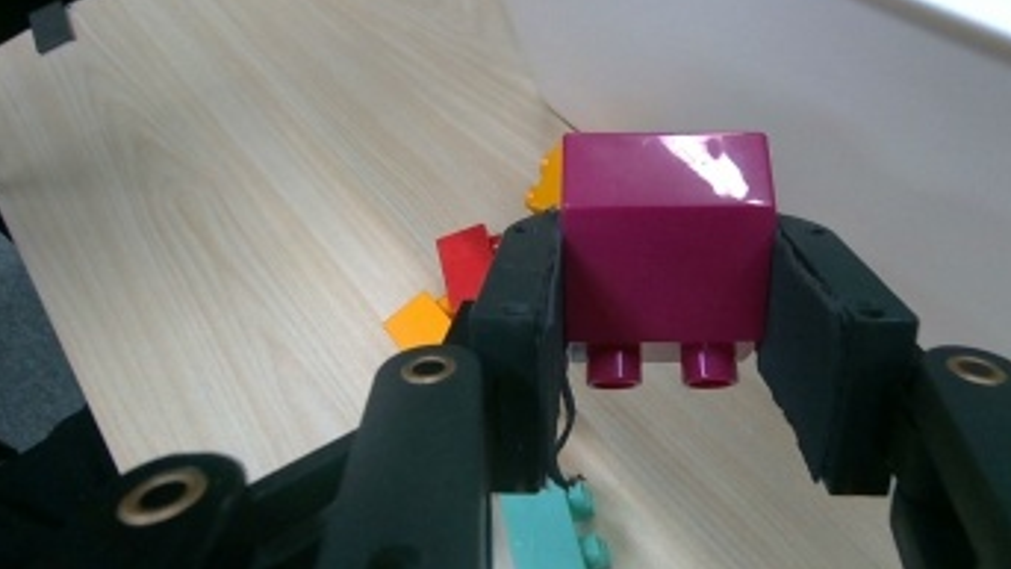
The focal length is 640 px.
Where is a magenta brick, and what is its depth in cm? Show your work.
Pixel: (661, 255)
Opposite edges: (667, 137), (667, 340)
Size in pixels = 340 - 137 = 203 px
Physical size ≈ 3.1 cm
Distance = focal length × physical size / size in pixels = 640 × 3.1 / 203 = 9.8 cm
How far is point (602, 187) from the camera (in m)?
0.094
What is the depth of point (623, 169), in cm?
9.6
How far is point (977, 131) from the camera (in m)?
0.116
